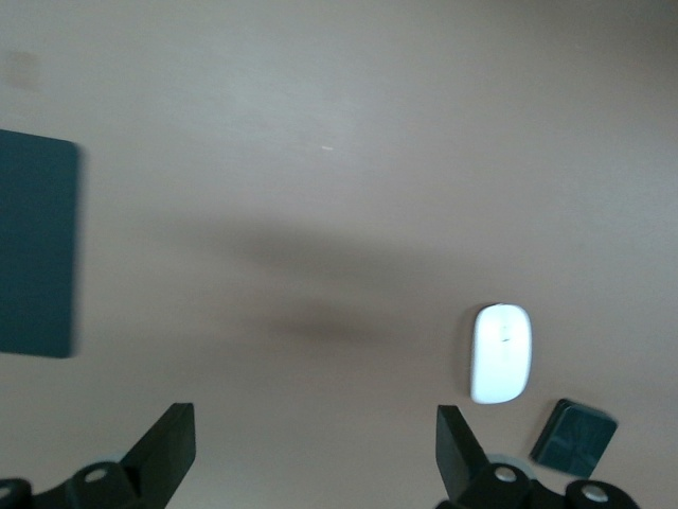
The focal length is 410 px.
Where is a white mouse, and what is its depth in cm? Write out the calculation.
Pixel: (502, 336)
Endpoints: (499, 402), (505, 305)
Size in the image = √((505 − 499)² + (402 − 305)²) = 97 px
Actual size ≈ 10.9 cm
Distance = focal length × actual size / size in the image = 410 × 10.9 / 97 = 46.1 cm
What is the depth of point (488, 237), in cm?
41.8
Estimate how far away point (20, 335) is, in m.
0.388
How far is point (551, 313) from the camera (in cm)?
44.4
